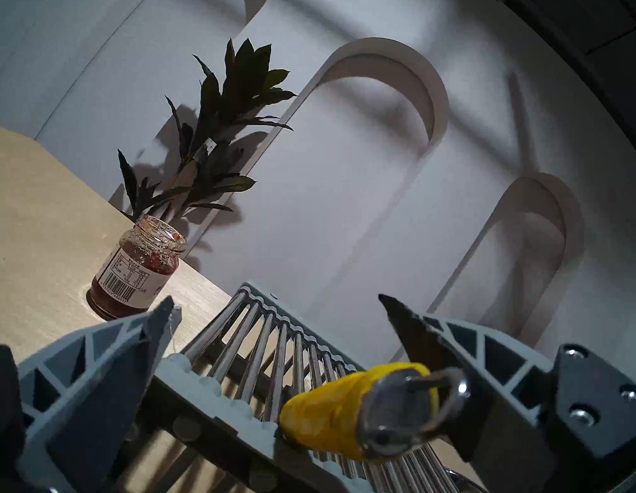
What is the depth value of the jam jar at pixel (134, 268)? [m] Answer in JSON. Answer: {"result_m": 0.24}
How far away from the viewer does the surface at (337, 112) sit? [m] Answer in JSON. Answer: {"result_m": 1.83}
What's the depth to the surface at (546, 42)? [m] Answer in JSON. Answer: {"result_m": 1.79}
i need the depth for the surface at (540, 149)
[m] Answer in JSON. Answer: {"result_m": 1.81}
For the surface at (113, 138) and the surface at (471, 311), which is farther from the camera? Answer in JSON. Answer: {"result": "surface at (471, 311)"}
